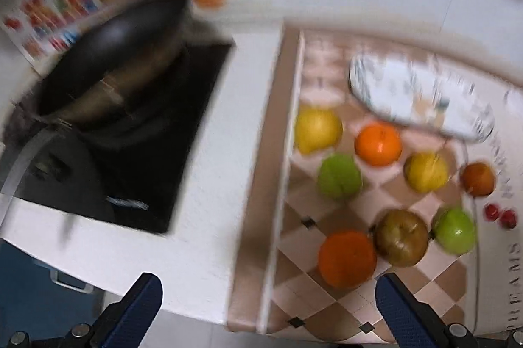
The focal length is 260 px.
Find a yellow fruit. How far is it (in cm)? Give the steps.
Location: (318, 128)
Edges: (318, 108), (318, 150)
Span in pixels = 150 − 108 = 42 px
Actual span ≈ 5.3 cm
Depth = focal length × actual span ÷ span in pixels = 260 × 5.3 ÷ 42 = 32.8 cm
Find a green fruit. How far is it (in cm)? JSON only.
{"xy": [339, 178], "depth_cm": 27.8}
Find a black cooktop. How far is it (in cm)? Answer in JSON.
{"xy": [120, 172], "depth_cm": 35.8}
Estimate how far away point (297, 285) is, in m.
0.276
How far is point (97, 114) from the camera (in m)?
0.277
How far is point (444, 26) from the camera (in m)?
0.358
